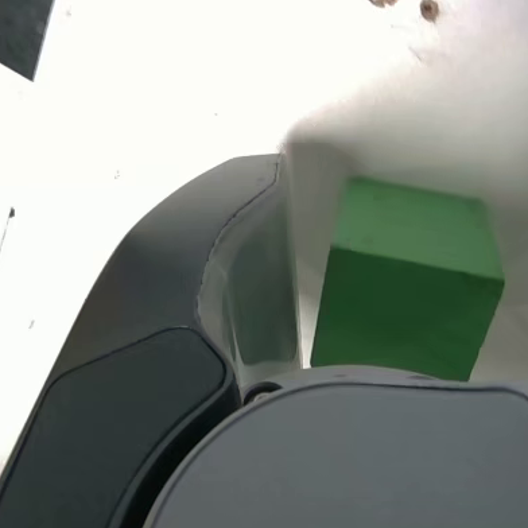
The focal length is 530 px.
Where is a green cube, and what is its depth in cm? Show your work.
Position in the image: (408, 278)
Edges: (326, 269), (497, 301)
Size in the image = sqrt((497 - 326)**2 + (301 - 269)**2) = 174 px
Physical size ~ 3.9 cm
Distance from the camera = focal length * physical size / size in the image = 530 * 3.9 / 174 = 11.9 cm
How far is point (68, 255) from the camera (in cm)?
19.3
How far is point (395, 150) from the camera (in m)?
0.148
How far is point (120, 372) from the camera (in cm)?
6.9
